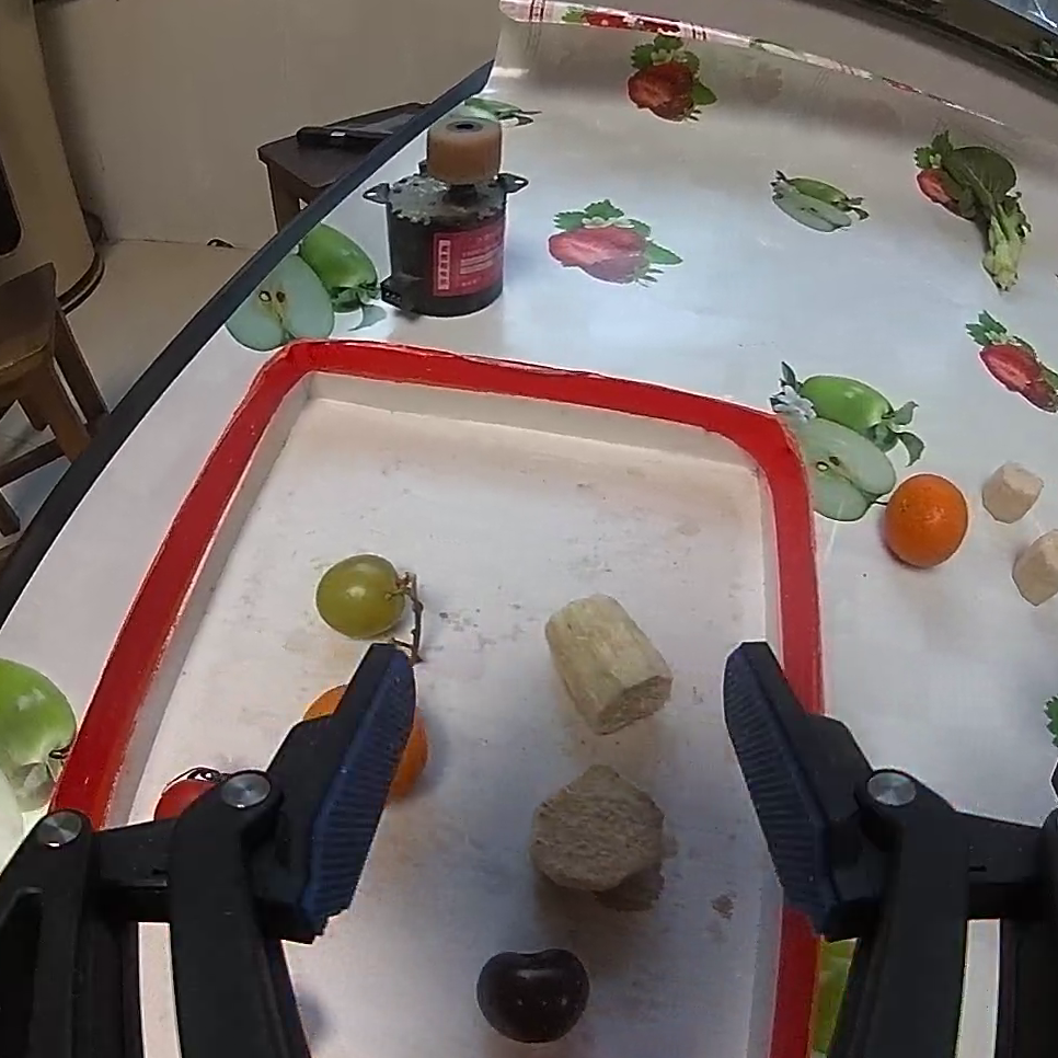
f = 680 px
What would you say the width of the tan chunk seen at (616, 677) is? 1.1 in
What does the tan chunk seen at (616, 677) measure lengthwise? 1.6 in
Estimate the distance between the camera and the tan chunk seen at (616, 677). 7.2 in
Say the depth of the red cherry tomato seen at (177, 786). 5.8 in
